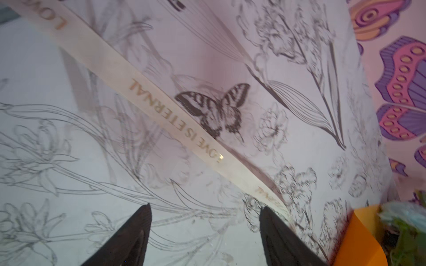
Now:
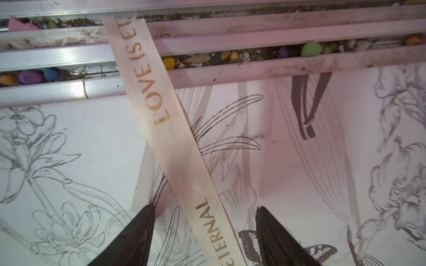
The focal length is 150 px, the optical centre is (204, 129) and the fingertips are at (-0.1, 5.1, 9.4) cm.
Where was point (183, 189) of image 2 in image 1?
[112, 77]
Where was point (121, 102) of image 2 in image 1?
[20, 23]
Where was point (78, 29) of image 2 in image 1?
out of view
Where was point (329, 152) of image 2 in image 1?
[201, 15]
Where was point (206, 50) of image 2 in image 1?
out of view
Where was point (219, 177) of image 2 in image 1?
[135, 59]
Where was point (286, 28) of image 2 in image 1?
out of view
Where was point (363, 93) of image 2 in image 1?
out of view
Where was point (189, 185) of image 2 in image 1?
[115, 72]
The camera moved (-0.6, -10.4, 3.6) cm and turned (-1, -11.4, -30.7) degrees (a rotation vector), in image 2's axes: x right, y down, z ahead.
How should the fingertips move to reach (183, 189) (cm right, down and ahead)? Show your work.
Same point in image 1: (112, 77)
Lens distortion: small
With the camera's turn undone = (112, 77) rotated by (1, 11.4, 30.7) degrees = (183, 48)
Disparity in y = 48 - 189 = -141 px
Pixels from centre = 48 - 129 = -81 px
Depth = (focal length × move down - pixels from centre × move ahead) / disparity = (150 × (-10.4) - (-81) × 3.6) / (-141) = (-1560 - (-291.6)) / (-141) = -1268.4 / (-141) = 9.0 cm
Right of the camera ≈ -1.2 cm
Down from the camera ≈ 3.3 cm
From the fingertips = (right, down, depth) - fingertips = (-1.2, 3.3, 9.0) - (-0.1, 5.1, 9.4) = (-1.1, -1.8, -0.4) cm
Is that point where the fingertips would close? maybe
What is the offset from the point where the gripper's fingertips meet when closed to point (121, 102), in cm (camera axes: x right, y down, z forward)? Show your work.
Same point in image 1: (20, 23)
Lens distortion: small
With the camera's turn undone = (20, 23) rotated by (1, 11.4, 30.7) degrees = (142, -26)
Disparity in y = -26 - 102 = -128 px
Pixels from centre = -26 - 129 = -155 px
Depth = (focal length × move down - pixels from centre × move ahead) / disparity = (150 × (-10.4) - (-155) × 3.6) / (-128) = (-1560 - (-558)) / (-128) = -1002 / (-128) = 7.8 cm
Right of the camera = (x - centre x) × depth / focal length = (121 - 204) × 7.8 / 150 = -4.3 cm
Down from the camera = (y - centre y) × depth / focal length = (102 - 129) × 7.8 / 150 = -1.4 cm
From the fingertips = (right, down, depth) - fingertips = (-4.3, -1.4, 7.8) - (-0.1, 5.1, 9.4) = (-4.2, -6.5, -1.6) cm
Is that point where the fingertips would close? no
